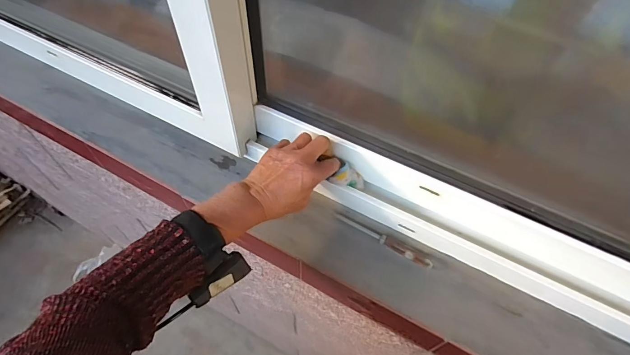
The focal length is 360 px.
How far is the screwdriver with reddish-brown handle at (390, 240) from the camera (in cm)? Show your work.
Edge pixels: (335, 213), (433, 265)
Real span ≈ 14.7 cm
Apparent span = √((433 − 335)² + (265 − 213)²) = 111 px
Depth = focal length × real span / apparent span = 360 × 14.7 / 111 = 47.7 cm
